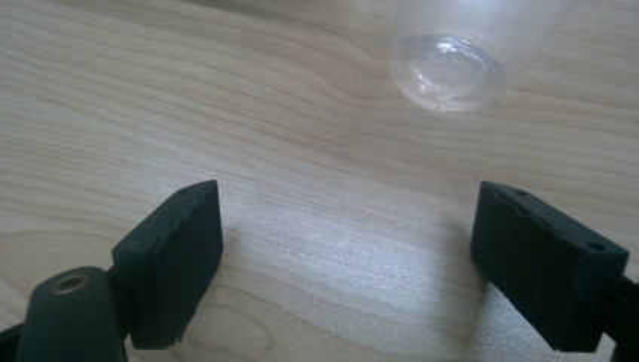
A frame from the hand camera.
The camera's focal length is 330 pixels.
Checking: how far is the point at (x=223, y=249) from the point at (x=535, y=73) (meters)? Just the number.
0.15
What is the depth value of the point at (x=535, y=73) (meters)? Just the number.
0.14
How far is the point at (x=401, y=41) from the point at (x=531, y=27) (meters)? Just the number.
0.05
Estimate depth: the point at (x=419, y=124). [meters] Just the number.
0.13
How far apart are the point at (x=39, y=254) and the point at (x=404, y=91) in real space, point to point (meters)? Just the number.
0.14
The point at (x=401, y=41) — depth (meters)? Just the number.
0.14
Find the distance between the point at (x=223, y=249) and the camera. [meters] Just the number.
0.10
